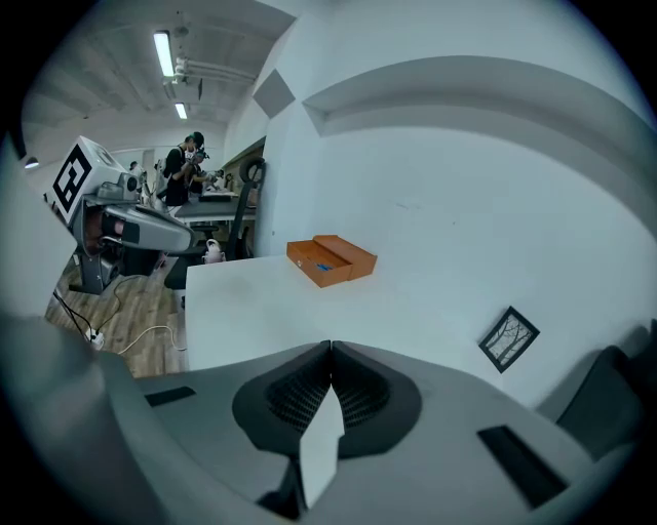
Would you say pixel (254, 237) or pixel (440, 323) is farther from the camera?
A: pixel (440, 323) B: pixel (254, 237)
B
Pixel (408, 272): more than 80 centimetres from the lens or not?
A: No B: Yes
A
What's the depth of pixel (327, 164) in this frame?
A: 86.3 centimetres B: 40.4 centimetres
A
